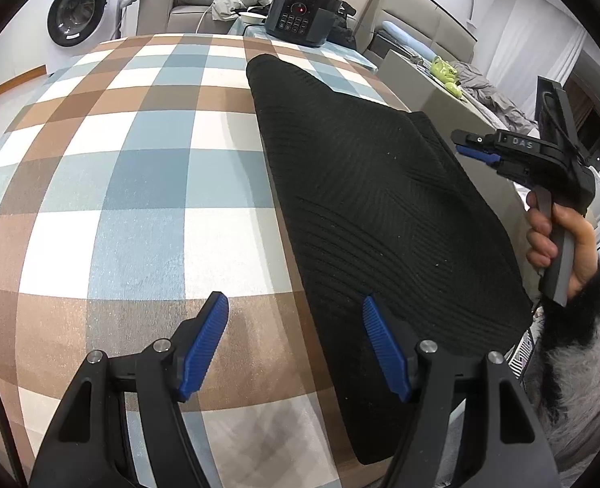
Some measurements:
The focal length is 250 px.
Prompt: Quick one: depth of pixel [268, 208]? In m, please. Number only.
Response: 0.194

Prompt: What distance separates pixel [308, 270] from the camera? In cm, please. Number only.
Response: 15.1

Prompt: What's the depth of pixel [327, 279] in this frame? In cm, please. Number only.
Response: 14.5

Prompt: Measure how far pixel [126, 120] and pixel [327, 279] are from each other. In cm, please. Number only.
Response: 25.3

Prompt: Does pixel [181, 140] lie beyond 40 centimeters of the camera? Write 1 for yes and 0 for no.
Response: 0

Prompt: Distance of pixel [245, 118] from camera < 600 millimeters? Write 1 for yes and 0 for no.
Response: 1

